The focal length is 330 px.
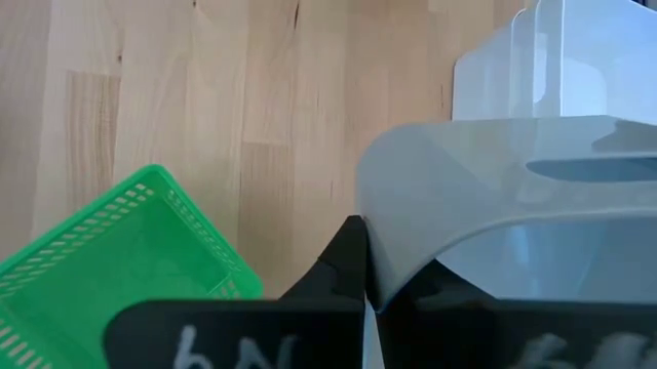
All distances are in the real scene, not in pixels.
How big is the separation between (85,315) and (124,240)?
5.6cm

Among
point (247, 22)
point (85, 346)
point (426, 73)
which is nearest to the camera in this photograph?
point (85, 346)

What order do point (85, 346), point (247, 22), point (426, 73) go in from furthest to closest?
point (426, 73) → point (247, 22) → point (85, 346)

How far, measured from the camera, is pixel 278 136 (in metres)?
0.298

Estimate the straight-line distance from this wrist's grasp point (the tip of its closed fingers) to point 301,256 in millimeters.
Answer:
198

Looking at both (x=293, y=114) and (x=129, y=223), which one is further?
(x=293, y=114)

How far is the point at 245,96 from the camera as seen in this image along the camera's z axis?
29.0cm

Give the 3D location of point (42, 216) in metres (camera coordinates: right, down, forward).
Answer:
(-0.204, 0.023, 0.232)

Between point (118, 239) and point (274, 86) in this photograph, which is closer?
point (118, 239)

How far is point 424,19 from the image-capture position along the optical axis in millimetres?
365

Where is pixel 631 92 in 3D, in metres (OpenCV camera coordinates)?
(0.330, -0.101, 0.359)

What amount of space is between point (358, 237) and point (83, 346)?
0.249m

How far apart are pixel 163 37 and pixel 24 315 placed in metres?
0.225

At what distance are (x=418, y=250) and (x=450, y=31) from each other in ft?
1.247

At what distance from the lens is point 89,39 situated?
250mm

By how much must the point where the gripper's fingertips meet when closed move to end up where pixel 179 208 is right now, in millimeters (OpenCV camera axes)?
(-121, -1, 132)

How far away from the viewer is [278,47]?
0.303 m

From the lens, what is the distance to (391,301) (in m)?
0.069

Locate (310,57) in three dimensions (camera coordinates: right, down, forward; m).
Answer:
(-0.019, -0.121, 0.314)

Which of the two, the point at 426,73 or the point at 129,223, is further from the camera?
the point at 426,73

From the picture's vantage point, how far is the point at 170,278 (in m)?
0.256

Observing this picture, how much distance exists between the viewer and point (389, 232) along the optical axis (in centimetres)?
8.2

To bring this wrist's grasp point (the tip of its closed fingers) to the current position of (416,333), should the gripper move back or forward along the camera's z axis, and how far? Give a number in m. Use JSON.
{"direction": "back", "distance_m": 0.053}

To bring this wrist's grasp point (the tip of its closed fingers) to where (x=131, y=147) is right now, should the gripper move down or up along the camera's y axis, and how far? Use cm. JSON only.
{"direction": "up", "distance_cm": 4.8}

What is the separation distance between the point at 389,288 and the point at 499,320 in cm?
3.6

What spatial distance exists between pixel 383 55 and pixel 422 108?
6.9 centimetres

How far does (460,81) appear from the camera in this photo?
35.4 centimetres
